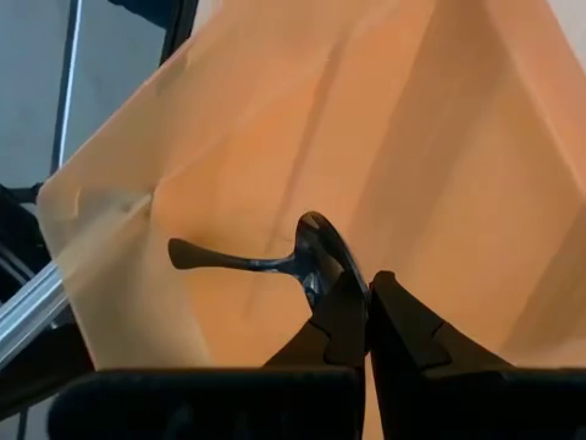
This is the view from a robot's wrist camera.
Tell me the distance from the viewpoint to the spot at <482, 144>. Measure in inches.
Around 6.5 inches.
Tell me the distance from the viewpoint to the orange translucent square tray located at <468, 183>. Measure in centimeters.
Close to 17.0 centimeters.
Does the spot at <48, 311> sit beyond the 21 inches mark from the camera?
no
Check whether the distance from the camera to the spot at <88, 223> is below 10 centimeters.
no
